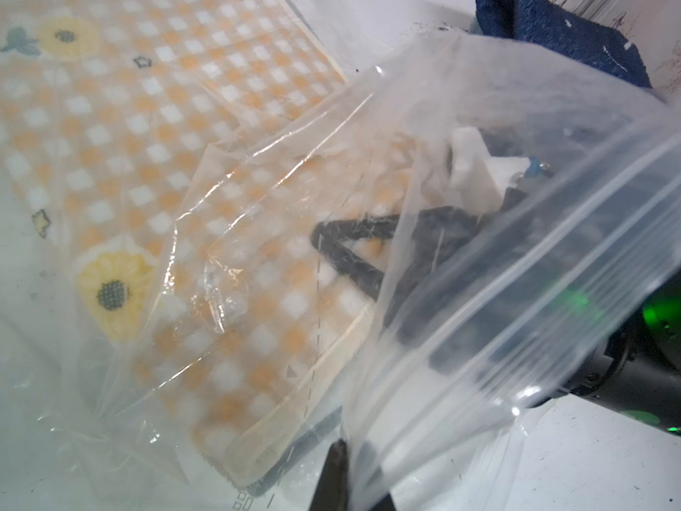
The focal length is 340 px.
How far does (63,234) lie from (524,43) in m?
0.47

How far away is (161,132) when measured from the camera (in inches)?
11.02

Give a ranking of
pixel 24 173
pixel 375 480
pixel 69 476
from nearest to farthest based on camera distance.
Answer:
pixel 375 480 < pixel 69 476 < pixel 24 173

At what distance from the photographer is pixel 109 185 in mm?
253

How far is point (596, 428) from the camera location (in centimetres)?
30.4

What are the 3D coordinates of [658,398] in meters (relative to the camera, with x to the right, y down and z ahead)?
(0.146, 0.062, 0.145)

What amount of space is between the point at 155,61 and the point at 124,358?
23.7cm

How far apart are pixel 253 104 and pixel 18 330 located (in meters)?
0.23

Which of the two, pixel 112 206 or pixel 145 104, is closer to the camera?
pixel 112 206

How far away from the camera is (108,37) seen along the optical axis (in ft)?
0.99

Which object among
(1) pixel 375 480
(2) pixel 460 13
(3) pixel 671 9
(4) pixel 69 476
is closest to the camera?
(1) pixel 375 480

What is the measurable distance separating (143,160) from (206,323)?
0.13 m

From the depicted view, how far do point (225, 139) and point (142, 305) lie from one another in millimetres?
143

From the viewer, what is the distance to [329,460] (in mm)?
83

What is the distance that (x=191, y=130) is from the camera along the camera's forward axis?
0.945ft

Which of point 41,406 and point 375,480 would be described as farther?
point 41,406

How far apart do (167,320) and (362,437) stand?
14.8cm

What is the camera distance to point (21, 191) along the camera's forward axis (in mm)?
237

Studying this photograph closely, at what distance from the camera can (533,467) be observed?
272 mm

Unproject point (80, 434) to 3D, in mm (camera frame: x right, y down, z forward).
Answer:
(-152, 99, 199)

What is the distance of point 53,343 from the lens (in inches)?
8.33

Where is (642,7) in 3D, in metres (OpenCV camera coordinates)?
(0.577, -0.442, 0.629)

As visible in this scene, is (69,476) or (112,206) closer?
(69,476)
